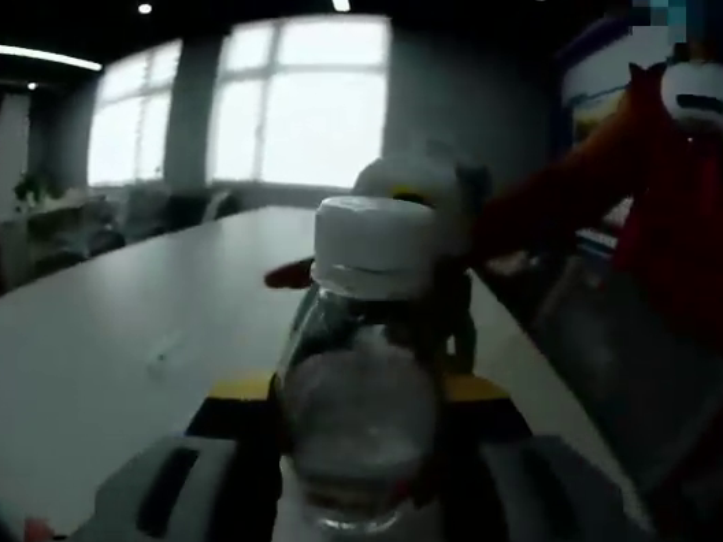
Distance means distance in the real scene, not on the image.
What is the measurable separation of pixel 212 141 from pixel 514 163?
292.4 centimetres

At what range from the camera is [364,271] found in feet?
0.263

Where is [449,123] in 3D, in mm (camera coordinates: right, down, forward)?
(782, -1272, 2224)

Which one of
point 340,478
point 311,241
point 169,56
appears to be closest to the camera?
point 340,478

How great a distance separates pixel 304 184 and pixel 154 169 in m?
1.893

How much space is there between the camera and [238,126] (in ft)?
7.949

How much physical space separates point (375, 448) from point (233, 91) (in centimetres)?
317.2

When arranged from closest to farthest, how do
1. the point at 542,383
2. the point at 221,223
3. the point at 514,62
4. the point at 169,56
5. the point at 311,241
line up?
the point at 542,383, the point at 311,241, the point at 221,223, the point at 514,62, the point at 169,56

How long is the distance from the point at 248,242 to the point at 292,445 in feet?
3.343

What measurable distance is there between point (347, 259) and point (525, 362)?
468 millimetres

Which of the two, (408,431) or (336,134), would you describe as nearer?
(408,431)

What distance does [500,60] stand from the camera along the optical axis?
1.945 m

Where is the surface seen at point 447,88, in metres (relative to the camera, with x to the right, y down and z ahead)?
(0.772, -1.601, 2.125)

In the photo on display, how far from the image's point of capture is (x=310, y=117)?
2.357 m

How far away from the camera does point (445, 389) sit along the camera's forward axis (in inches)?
3.78

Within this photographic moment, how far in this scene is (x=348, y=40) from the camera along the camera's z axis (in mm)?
2083

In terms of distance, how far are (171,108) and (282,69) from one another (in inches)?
54.12

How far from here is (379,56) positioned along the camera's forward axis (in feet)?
6.942

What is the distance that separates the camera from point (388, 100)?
2.229m

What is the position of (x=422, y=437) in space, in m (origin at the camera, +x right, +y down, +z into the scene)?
(0.019, 0.053, 0.080)

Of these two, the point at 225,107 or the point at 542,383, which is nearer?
the point at 542,383

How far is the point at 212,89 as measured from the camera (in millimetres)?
2274
